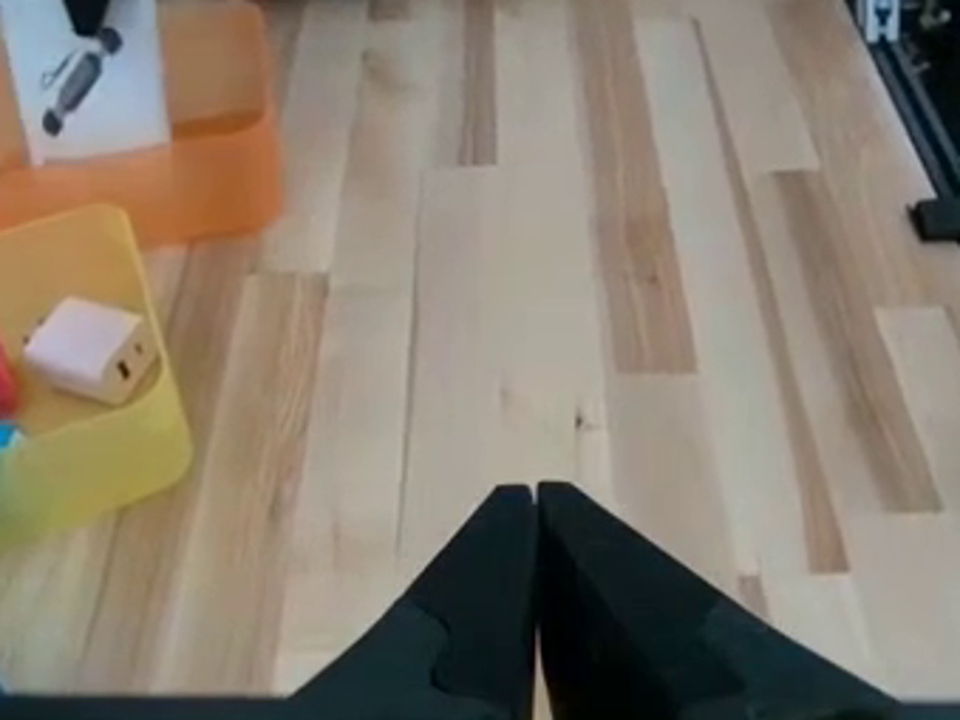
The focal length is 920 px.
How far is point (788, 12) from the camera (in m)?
0.624
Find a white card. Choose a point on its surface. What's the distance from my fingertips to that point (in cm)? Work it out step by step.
Where the fingertips would meet: at (541, 526), depth ~ 11.0 cm
White card: at (89, 77), depth ~ 47.3 cm
Ahead = object depth - fingertip depth = 47.3 - 11.0 = 36.3 cm
Right of the fingertips ~ -20.0 cm
Down from the fingertips ~ -16.8 cm
Straight-line distance = sqrt(ahead**2 + right**2 + down**2) = sqrt(36.3**2 + (-20.0)**2 + (-16.8)**2) = 44.7 cm
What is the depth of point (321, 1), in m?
0.662
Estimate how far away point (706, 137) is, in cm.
54.2
